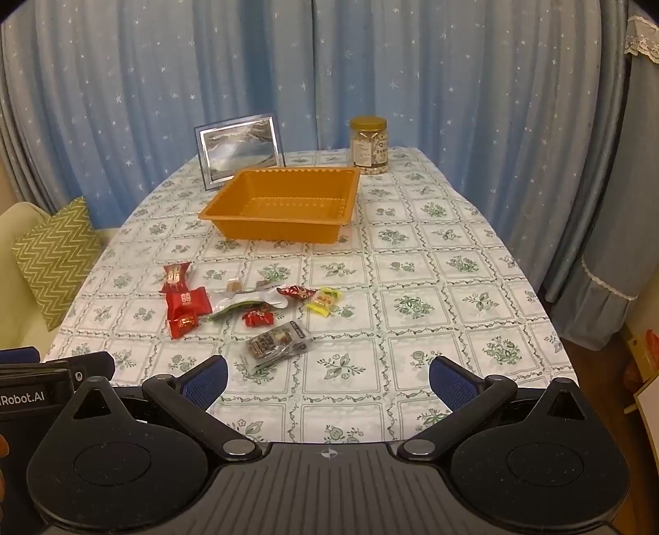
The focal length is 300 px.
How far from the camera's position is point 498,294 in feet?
1.33

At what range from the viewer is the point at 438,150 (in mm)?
1006

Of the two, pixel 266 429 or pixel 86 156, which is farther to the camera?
pixel 86 156

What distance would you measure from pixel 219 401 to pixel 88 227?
102.1 centimetres

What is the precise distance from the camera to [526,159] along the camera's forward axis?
1000 mm

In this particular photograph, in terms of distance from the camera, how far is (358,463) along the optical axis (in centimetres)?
5.2

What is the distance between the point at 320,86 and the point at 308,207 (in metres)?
0.50

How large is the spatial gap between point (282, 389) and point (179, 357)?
14.8cm

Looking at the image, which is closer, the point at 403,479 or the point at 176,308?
the point at 403,479

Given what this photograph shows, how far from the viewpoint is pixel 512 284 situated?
42.0 cm

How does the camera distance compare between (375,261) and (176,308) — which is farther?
(375,261)

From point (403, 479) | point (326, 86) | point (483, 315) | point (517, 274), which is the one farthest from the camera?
point (326, 86)

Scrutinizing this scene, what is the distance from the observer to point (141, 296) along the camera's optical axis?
45.0 cm

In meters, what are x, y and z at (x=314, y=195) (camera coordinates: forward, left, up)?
(0.643, 0.030, 0.191)

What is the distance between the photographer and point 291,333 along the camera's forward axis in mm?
360

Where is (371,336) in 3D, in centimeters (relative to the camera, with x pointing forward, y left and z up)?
(37.4, -5.3, -6.3)

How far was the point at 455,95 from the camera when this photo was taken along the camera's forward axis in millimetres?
857

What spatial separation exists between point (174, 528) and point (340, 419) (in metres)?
0.28

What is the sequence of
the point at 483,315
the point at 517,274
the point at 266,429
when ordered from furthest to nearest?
the point at 517,274 > the point at 483,315 > the point at 266,429

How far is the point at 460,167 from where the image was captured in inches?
41.00

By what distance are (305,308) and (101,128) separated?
3.835 ft

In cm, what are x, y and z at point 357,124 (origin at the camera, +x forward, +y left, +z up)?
(68.2, -7.0, 39.1)

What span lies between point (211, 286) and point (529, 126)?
1217 mm
